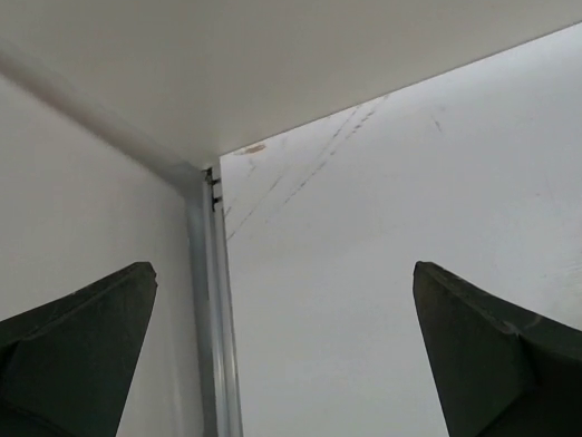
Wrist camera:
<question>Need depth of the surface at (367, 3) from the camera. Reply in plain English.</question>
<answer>Seen from the camera, the surface at (367, 3) lies at a depth of 40.9 cm.</answer>
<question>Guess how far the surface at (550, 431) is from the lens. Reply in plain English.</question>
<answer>Along the camera's viewing axis, the surface at (550, 431) is 6.8 cm out.</answer>
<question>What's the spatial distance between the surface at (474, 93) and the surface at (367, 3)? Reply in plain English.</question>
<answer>The segment joining the surface at (474, 93) and the surface at (367, 3) has a length of 17.4 cm.</answer>
